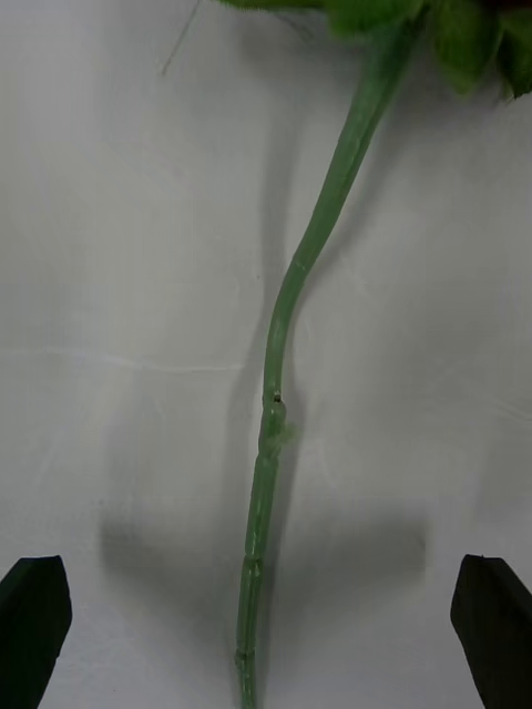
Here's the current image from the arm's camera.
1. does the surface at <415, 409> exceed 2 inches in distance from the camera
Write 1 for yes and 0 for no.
1
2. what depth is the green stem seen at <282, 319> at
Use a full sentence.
Relative to the camera, the green stem seen at <282, 319> sits at a depth of 4.1 inches.
